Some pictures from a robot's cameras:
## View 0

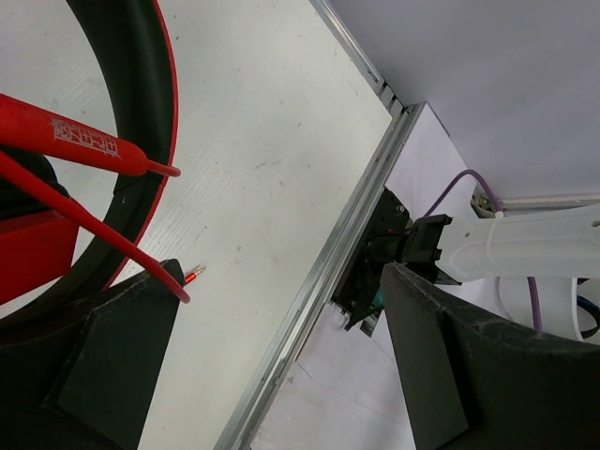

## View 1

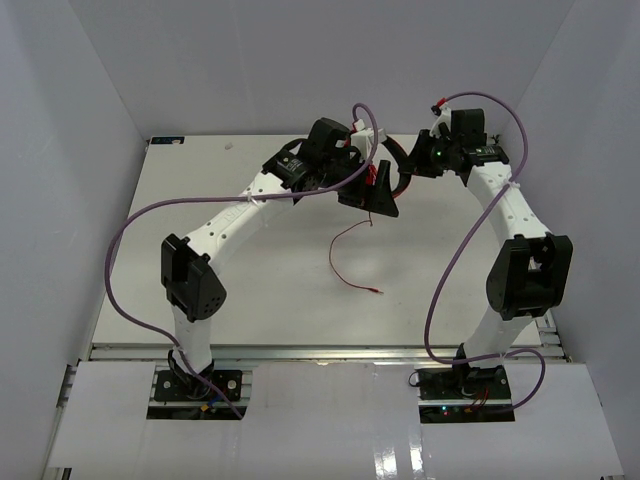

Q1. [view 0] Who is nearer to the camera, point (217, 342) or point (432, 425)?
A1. point (432, 425)

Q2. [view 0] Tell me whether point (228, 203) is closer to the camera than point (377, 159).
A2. yes

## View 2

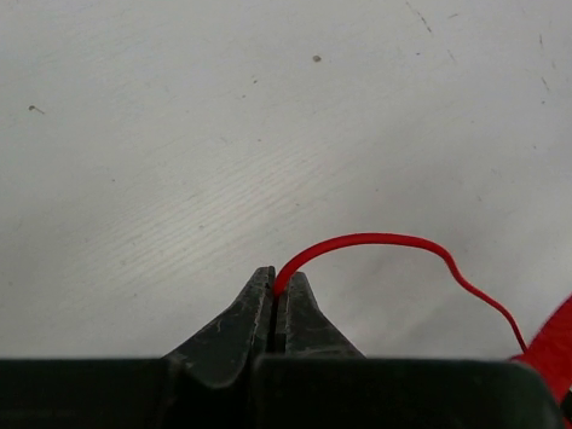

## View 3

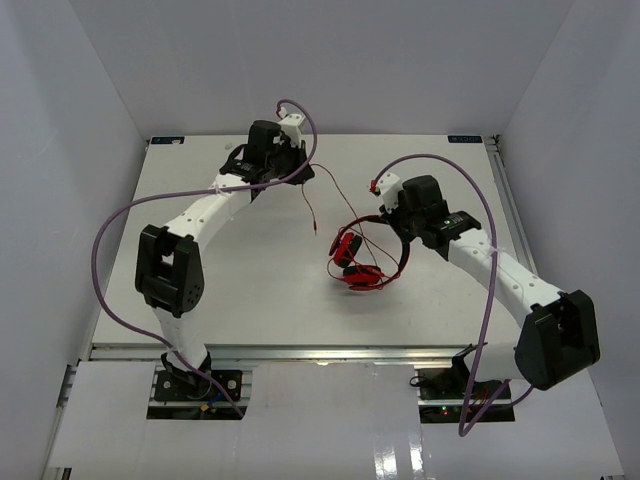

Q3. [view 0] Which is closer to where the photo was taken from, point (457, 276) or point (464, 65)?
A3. point (457, 276)

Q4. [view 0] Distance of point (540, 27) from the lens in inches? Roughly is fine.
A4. about 18 inches

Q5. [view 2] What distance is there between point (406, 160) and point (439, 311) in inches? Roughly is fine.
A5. about 5 inches

